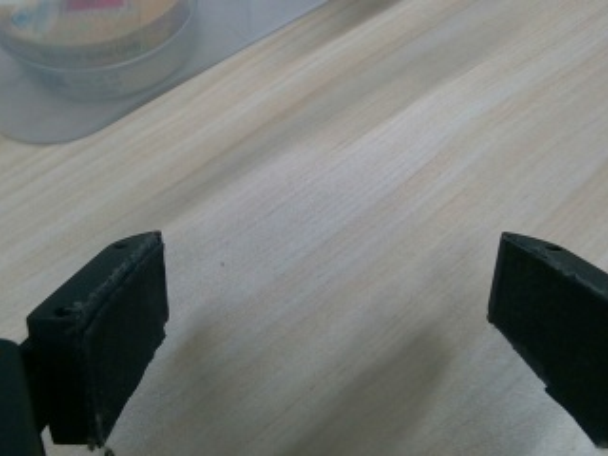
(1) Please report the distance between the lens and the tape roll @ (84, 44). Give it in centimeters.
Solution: About 13.1 centimeters from the camera.
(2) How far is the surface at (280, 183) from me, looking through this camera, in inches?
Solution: 5.5 inches.
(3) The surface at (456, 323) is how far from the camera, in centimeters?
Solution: 12.1 centimeters.
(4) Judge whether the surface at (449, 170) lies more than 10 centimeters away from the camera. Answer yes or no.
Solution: Yes.
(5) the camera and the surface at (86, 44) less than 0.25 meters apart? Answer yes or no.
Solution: Yes.
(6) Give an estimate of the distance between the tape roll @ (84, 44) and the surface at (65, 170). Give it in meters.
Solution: They're about 0.042 meters apart.
